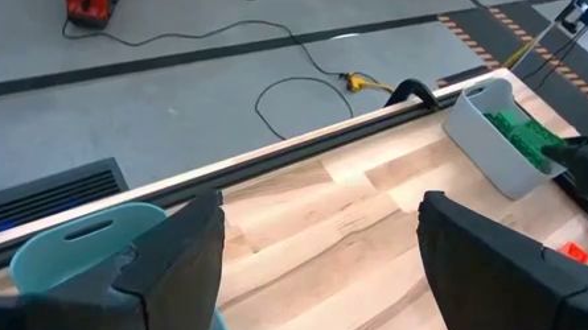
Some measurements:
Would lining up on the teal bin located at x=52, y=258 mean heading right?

No.

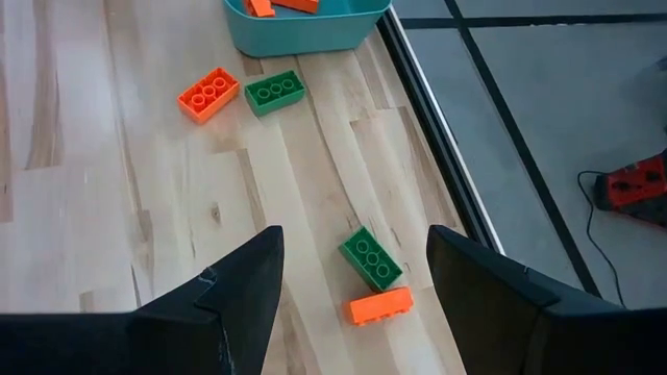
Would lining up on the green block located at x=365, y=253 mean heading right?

Yes.

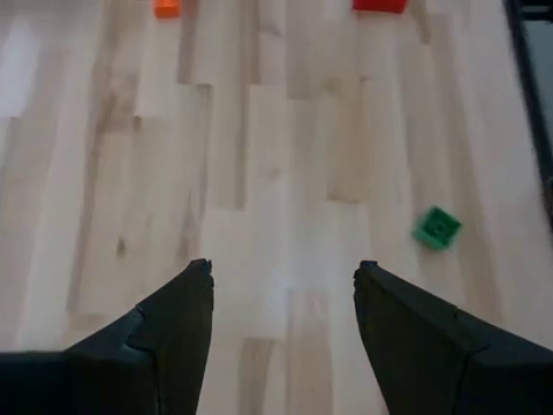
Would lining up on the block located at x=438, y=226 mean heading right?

Yes.

